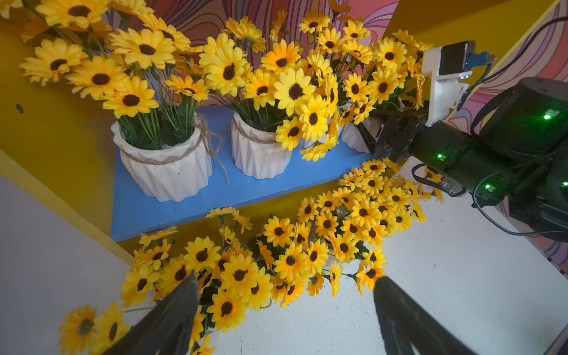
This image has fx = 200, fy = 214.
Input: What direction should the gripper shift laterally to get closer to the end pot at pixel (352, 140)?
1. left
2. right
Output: 2.
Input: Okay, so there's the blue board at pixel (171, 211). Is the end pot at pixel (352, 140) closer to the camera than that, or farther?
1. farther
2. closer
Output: 1.
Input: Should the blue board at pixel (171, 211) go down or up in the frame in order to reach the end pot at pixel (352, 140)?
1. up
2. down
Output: 1.
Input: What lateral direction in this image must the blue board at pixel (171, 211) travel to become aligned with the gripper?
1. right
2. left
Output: 1.
